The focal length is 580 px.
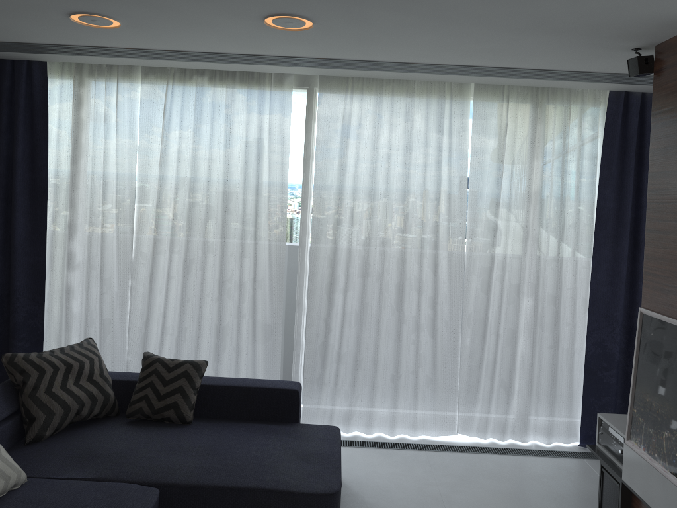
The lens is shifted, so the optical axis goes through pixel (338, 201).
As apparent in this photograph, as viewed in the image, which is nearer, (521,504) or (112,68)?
(521,504)

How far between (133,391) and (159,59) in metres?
2.11

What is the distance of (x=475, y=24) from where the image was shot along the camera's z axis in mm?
2807

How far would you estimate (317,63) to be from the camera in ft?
12.3

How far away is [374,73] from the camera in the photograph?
3.97 metres

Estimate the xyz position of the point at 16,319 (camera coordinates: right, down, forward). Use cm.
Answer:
(-229, 84, 415)

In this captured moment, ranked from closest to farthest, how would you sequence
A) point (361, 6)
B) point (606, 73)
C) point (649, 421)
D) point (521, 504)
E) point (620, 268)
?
1. point (361, 6)
2. point (649, 421)
3. point (521, 504)
4. point (606, 73)
5. point (620, 268)

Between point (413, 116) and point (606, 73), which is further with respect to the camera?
point (413, 116)

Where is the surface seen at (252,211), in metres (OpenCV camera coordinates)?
(-0.62, 0.07, 4.26)

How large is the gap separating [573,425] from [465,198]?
5.98 ft

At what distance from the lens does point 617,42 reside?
9.76 ft

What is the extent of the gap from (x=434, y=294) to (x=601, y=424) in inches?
51.5

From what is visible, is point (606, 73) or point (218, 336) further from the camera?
point (218, 336)

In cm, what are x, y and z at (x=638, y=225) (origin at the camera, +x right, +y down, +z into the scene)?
(215, 17, 418)

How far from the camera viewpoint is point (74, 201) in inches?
165

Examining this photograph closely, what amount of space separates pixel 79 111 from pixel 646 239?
12.3 ft

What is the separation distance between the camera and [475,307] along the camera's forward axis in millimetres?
4229

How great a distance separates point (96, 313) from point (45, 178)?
1.04m

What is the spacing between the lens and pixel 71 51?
12.4 ft

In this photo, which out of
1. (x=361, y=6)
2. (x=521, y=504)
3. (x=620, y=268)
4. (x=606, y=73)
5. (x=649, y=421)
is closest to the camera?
(x=361, y=6)

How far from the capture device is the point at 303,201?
14.2ft

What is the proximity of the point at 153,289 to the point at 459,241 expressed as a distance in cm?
222

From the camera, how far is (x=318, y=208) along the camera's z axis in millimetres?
4185
